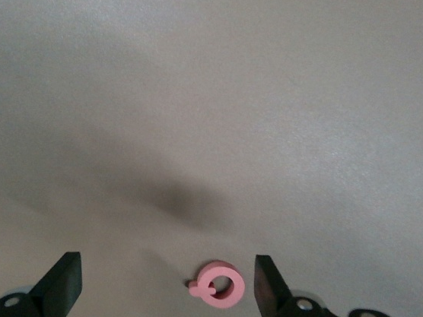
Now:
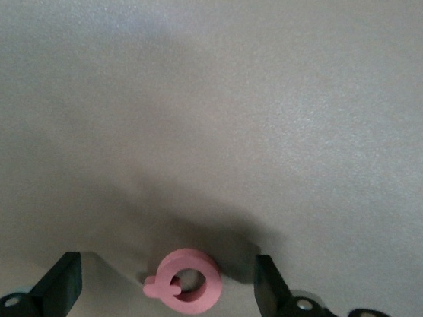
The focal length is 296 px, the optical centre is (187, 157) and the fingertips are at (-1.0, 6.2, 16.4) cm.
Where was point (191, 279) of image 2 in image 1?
[223, 283]
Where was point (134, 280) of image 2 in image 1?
[181, 284]
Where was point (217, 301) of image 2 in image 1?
[241, 298]
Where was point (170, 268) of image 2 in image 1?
[208, 275]
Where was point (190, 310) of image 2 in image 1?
[222, 305]
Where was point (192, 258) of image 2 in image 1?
[224, 267]
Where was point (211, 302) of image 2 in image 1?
[236, 299]
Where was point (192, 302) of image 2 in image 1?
[223, 299]
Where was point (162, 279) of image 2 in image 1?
[202, 283]
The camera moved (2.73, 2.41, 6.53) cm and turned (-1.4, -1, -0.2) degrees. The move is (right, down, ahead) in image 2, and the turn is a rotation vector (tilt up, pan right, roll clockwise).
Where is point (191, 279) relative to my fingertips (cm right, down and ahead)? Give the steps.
Match in image 1: (223, 283)
Lens distortion: small
Without the rotation = (223, 283) rotated by (1.4, 1, 0.2) degrees = (227, 275)
Shift in x = 227 - 191 = 36 px
Pixels from centre = 227 - 187 = 40 px
Depth = (focal length * move right - pixels from centre * move ahead) / shift = (296 * 2.73 - 40 * 6.53) / 36 = (808.08 - 261.2) / 36 = 546.88 / 36 = 15.2 cm
Right of the camera = (x - centre x) * depth / focal length = (191 - 187) * 15.2 / 296 = 0.2 cm
Down from the camera = (y - centre y) * depth / focal length = (279 - 157) * 15.2 / 296 = 6.3 cm
Offset = (right, down, depth) - fingertips = (0.2, 6.3, 15.2) - (-1.0, 6.2, 16.4) = (1.2, 0.1, -1.2) cm
Between the fingers? yes
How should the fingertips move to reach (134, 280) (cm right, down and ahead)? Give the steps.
Match in image 1: (181, 284)
Lens distortion: small
Without the rotation = (181, 284) rotated by (1.4, 1, 0.2) degrees = (186, 275)
Shift in x = 186 - 134 = 52 px
Pixels from centre = 186 - 187 = -1 px
Depth = (focal length * move right - pixels from centre * move ahead) / shift = (296 * 2.73 - (-1) * 6.53) / 52 = (808.08 - (-6.53)) / 52 = 814.61 / 52 = 15.7 cm
Right of the camera = (x - centre x) * depth / focal length = (134 - 187) * 15.7 / 296 = -2.8 cm
Down from the camera = (y - centre y) * depth / focal length = (280 - 157) * 15.7 / 296 = 6.5 cm
Offset = (right, down, depth) - fingertips = (-2.8, 6.5, 15.7) - (-1.0, 6.2, 16.4) = (-1.8, 0.3, -0.7) cm
Between the fingers? yes
